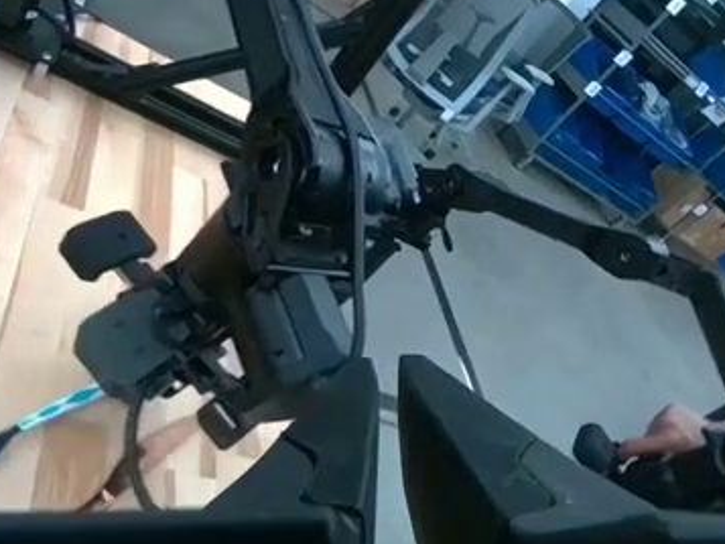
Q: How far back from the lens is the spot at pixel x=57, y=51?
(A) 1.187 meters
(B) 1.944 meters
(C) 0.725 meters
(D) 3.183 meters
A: (C) 0.725 meters
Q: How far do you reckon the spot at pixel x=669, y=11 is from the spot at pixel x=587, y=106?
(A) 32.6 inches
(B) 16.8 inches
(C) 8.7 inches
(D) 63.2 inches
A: (A) 32.6 inches
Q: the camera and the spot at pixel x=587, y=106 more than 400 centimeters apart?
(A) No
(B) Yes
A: (B) Yes
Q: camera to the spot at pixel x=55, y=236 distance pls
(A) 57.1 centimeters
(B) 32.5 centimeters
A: (A) 57.1 centimeters
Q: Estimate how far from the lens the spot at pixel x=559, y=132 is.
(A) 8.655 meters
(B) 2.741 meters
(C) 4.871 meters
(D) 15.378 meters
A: (C) 4.871 meters
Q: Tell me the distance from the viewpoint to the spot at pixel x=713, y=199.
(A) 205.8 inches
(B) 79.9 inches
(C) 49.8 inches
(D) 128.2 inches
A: (A) 205.8 inches
